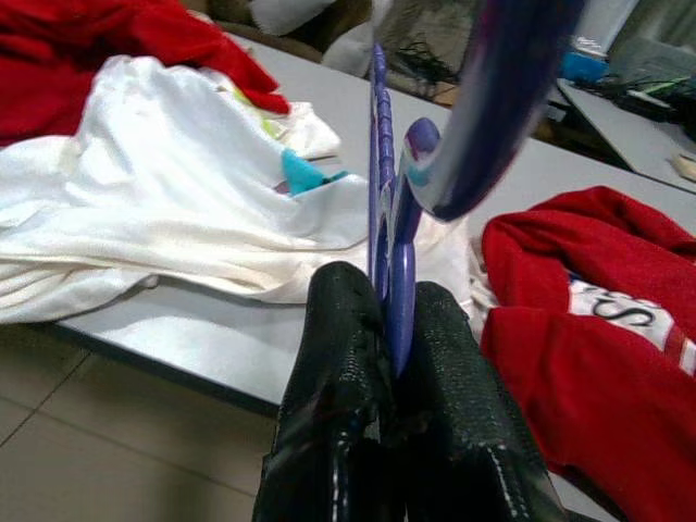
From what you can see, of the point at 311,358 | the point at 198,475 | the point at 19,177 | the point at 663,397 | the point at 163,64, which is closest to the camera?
the point at 311,358

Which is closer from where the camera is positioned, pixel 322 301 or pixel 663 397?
pixel 322 301

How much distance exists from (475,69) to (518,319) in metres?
0.25

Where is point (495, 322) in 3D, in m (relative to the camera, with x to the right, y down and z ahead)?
(0.093, 0.043, 0.278)

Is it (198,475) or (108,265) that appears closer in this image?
(108,265)

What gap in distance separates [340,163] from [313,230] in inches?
7.85

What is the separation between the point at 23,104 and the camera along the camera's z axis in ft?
1.22

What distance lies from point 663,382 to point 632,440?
1.47 inches

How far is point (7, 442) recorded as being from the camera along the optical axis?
2.663ft

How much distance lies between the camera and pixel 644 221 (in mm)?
468

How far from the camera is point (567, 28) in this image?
43 millimetres

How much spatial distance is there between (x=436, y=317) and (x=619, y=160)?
0.98 meters

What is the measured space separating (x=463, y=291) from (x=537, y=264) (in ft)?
0.26

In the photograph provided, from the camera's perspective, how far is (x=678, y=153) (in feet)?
3.31

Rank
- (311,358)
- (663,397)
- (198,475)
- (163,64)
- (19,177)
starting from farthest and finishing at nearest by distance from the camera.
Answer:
(198,475) > (163,64) > (19,177) > (663,397) > (311,358)

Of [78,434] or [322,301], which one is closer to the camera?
[322,301]

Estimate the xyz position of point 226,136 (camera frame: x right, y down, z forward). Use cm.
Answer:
(-10.6, -10.2, 38.2)

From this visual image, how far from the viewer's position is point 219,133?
0.38 m

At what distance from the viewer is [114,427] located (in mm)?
871

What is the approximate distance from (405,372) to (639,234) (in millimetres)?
508

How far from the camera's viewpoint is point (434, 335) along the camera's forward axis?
6.9 centimetres

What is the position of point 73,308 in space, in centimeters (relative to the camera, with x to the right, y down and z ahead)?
(-16.6, 3.3, 26.3)

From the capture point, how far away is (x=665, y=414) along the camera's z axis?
238mm
